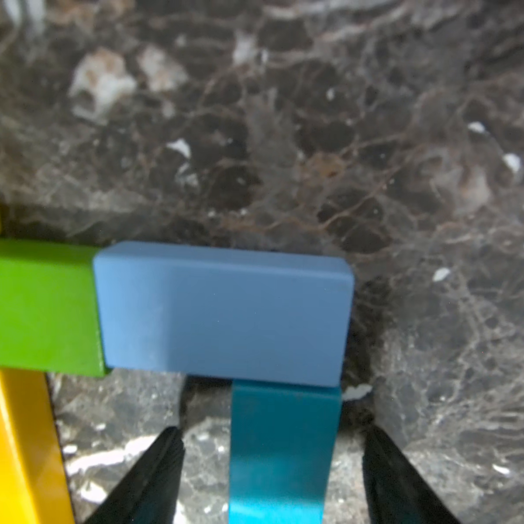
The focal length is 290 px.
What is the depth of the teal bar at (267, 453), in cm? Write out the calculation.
Actual size ≈ 2.9 cm
Edge pixels: (230, 452), (331, 455)
Apparent size = √((331 - 230)² + (455 - 452)²) = 101 px
Distance = focal length × actual size / apparent size = 290 × 2.9 / 101 = 8.3 cm
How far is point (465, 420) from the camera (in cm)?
9.4
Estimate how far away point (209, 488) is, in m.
0.109
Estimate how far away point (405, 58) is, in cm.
6.6
